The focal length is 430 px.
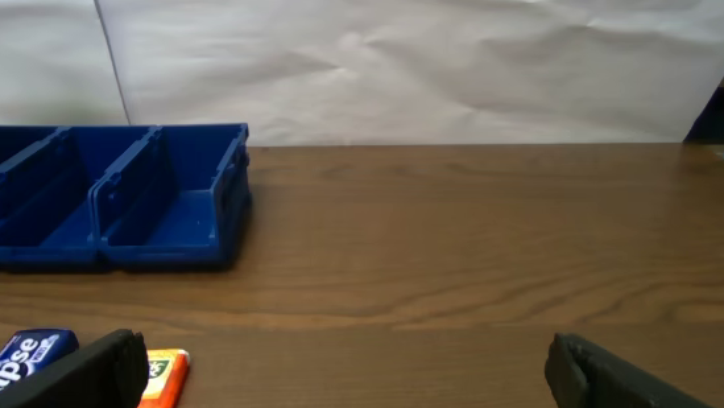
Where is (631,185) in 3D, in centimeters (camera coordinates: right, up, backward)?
(32.5, 2.2, -52.7)

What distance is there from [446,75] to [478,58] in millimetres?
44

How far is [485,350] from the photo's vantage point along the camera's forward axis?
30.8cm

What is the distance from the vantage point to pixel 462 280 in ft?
1.218

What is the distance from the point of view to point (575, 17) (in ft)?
1.749

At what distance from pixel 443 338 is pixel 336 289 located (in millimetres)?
95

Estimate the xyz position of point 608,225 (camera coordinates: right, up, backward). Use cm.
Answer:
(25.4, -2.2, -44.9)

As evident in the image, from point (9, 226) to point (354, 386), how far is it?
0.325m

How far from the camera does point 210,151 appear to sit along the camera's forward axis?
18.72 inches

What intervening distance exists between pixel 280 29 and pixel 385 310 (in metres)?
0.370

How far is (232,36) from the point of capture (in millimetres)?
526

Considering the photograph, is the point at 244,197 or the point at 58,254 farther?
the point at 244,197

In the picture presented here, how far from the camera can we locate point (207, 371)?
0.287 metres

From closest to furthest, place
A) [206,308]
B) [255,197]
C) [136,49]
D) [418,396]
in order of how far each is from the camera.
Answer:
1. [418,396]
2. [206,308]
3. [255,197]
4. [136,49]

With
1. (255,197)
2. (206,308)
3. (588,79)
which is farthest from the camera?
(588,79)

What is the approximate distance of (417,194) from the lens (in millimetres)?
495

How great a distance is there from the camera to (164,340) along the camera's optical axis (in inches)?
12.19

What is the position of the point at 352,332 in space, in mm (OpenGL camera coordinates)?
(-7, -95, -319)

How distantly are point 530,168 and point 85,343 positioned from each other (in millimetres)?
510

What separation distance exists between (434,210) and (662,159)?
0.360 meters

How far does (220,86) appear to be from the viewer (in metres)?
0.556

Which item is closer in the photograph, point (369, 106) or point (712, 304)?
point (712, 304)
